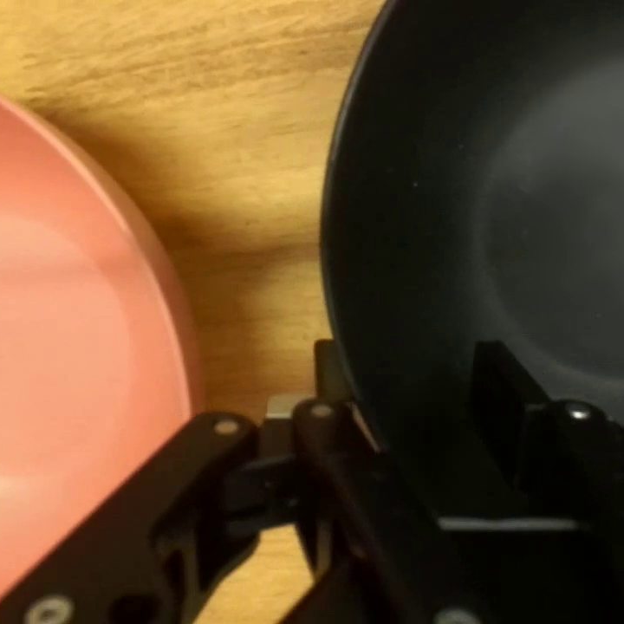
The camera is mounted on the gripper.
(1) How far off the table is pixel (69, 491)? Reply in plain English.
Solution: Its height is 1.5 cm.
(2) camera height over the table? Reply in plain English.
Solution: It's 19.0 cm up.
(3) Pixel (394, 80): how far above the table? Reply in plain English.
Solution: Its height is 4.3 cm.
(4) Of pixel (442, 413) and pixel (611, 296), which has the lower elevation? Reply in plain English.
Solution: Pixel (611, 296) is lower.
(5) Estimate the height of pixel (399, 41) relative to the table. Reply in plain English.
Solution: Its height is 4.8 cm.
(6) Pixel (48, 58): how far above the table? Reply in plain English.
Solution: It's 0.0 cm up.
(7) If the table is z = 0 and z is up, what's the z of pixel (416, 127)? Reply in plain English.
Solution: It's 2.8 cm up.
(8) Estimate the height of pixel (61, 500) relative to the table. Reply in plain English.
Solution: Its height is 1.6 cm.
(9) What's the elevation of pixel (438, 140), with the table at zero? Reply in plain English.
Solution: It's 2.0 cm up.
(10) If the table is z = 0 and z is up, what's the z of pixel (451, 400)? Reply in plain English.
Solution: It's 2.5 cm up.
